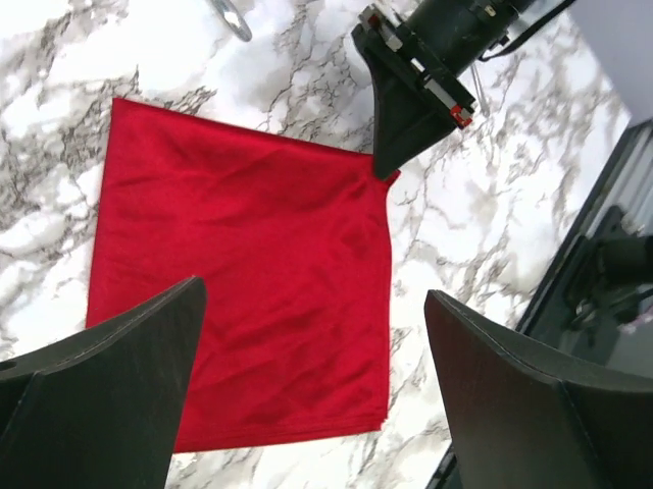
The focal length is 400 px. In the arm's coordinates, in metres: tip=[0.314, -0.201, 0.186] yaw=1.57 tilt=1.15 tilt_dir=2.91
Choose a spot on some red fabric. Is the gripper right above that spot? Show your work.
Red fabric: at (275, 218)
Going straight down, the gripper lands at: (218, 318)
Offset right in the picture ≈ 0.040 m
Offset up in the picture ≈ 0.081 m
Picture right, in the arm's axes = (cos(yaw), sin(yaw)) = (cos(1.57), sin(1.57)) = (0.001, 1.000)
Picture up, in the arm's axes = (-sin(yaw), cos(yaw)) = (-1.000, 0.001)
Move = offset right × picture right + offset up × picture up = 0.040 × (0.001, 1.000) + 0.081 × (-1.000, 0.001) = (-0.081, 0.040) m
Target = tip + move = (0.314, -0.201) + (-0.081, 0.040) = (0.233, -0.161) m
Distance to move = √((-0.081)² + 0.040²) = 0.090 m
Lined up (within 0.02 m)? 0.090 ≥ 0.02, so no
